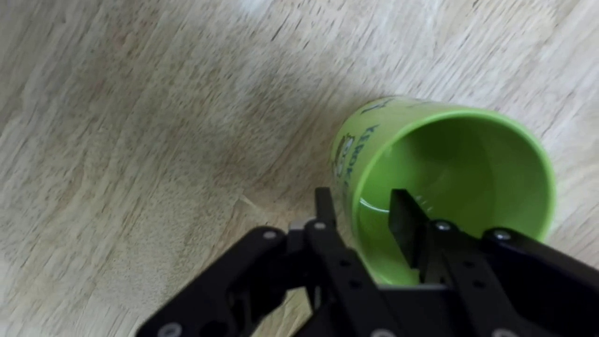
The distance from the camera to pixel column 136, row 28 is 21.0 centimetres.
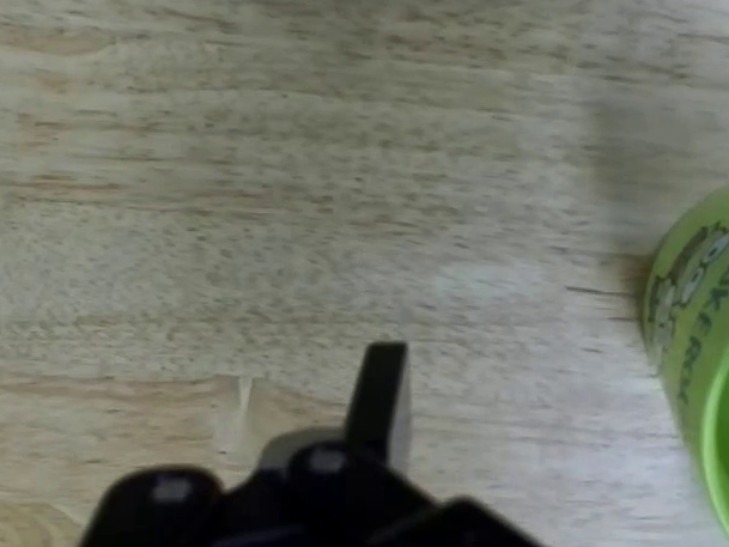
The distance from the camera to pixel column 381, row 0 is 25.2 centimetres.
